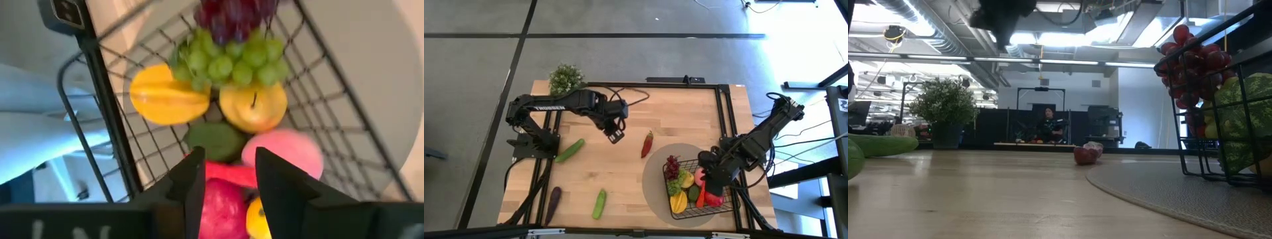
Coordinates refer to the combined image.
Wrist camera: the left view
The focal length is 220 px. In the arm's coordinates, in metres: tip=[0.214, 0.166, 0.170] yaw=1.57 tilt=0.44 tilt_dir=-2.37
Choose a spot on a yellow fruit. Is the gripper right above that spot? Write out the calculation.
Yellow fruit: pixel (166, 100)
Going straight down, the gripper lands at: (256, 132)
Gap right in the picture ~ -0.096 m
Gap up in the picture ~ 0.032 m
Picture right, in the arm's axes = (cos(yaw), sin(yaw)) = (cos(1.57), sin(1.57)) = (0.001, 1.000)
Picture up, in the arm's axes = (-sin(yaw), cos(yaw)) = (-1.000, 0.001)
Move = gap right * picture right + gap up * picture up = -0.096 * (0.001, 1.000) + 0.032 * (-1.000, 0.001) = (-0.032, -0.096) m
New position = tip + move = (0.214, 0.166) + (-0.032, -0.096) = (0.182, 0.070) m
Length of the move = sqrt((-0.032)**2 + (-0.096)**2) = 0.101 m
Lined up (within 0.02 m)? 0.101 >= 0.02, so no
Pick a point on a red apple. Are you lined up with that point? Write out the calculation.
Red apple: pixel (222, 209)
Going straight down, the gripper lands at: (256, 132)
Gap right in the picture ~ -0.030 m
Gap up in the picture ~ -0.074 m
Picture right, in the arm's axes = (cos(yaw), sin(yaw)) = (cos(1.57), sin(1.57)) = (0.001, 1.000)
Picture up, in the arm's axes = (-sin(yaw), cos(yaw)) = (-1.000, 0.001)
Move = gap right * picture right + gap up * picture up = -0.030 * (0.001, 1.000) + (-0.074) * (-1.000, 0.001) = (0.074, -0.030) m
New position = tip + move = (0.214, 0.166) + (0.074, -0.030) = (0.288, 0.136) m
Length of the move = sqrt(0.074**2 + (-0.030)**2) = 0.080 m
Lined up (within 0.02 m)? 0.080 >= 0.02, so no
